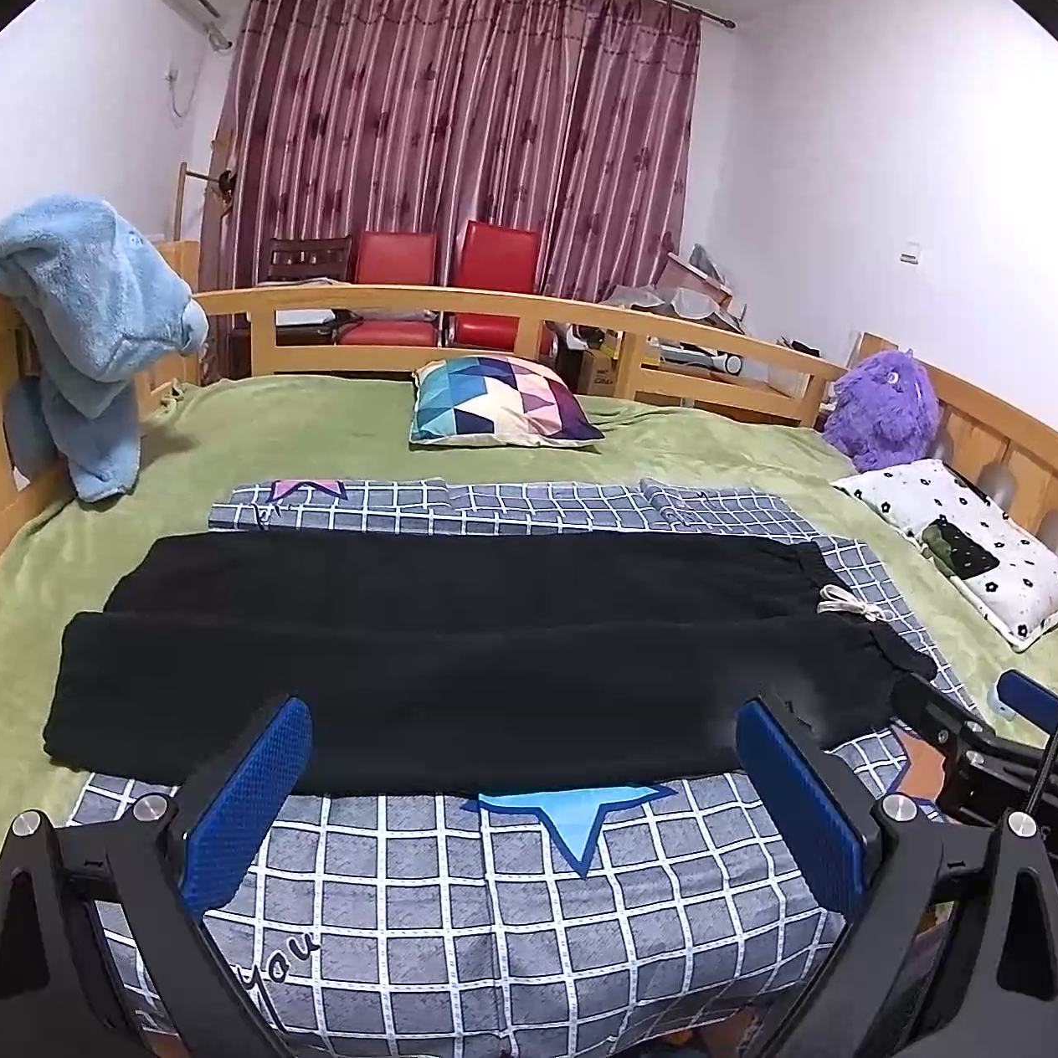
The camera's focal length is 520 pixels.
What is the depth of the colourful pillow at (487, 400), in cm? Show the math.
True size ≈ 33.2 cm
Endpoints: (414, 400), (578, 402)
Apparent size = √((578 - 414)² + (402 - 400)²) = 164 px
Distance = focal length · true size / apparent size = 520 · 33.2 / 164 = 105.3 cm
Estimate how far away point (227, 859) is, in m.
0.070
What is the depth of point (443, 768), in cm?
36.7
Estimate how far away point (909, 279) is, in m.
1.191
